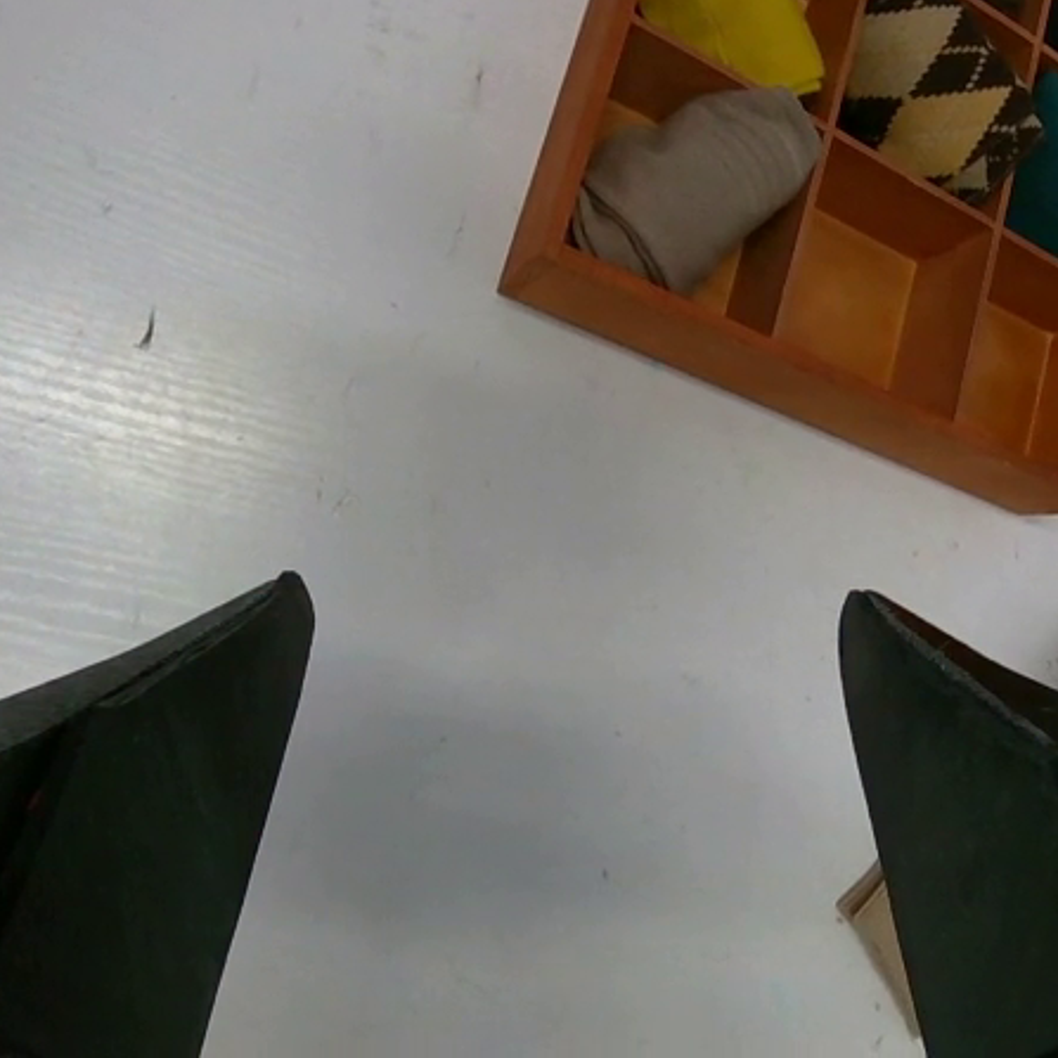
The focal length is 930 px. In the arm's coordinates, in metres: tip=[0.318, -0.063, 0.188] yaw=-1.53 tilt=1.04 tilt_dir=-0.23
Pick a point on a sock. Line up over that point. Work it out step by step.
Sock: at (678, 192)
Where the gripper would land: (378, 594)
Offset right in the image ≈ 0.084 m
Offset up in the image ≈ 0.134 m
Image right, in the arm's axes = (cos(yaw), sin(yaw)) = (cos(-1.53), sin(-1.53)) = (0.041, -0.999)
Image up, in the arm's axes = (-sin(yaw), cos(yaw)) = (0.999, 0.041)
Move = offset right · image right + offset up · image up = 0.084 · (0.041, -0.999) + 0.134 · (0.999, 0.041) = (0.137, -0.078) m
Goal = tip + move = (0.318, -0.063) + (0.137, -0.078) = (0.455, -0.141) m
Length of the move = √(0.137² + (-0.078)²) = 0.158 m
Already lined up (within 0.02 m)? 0.158 ≥ 0.02, so no
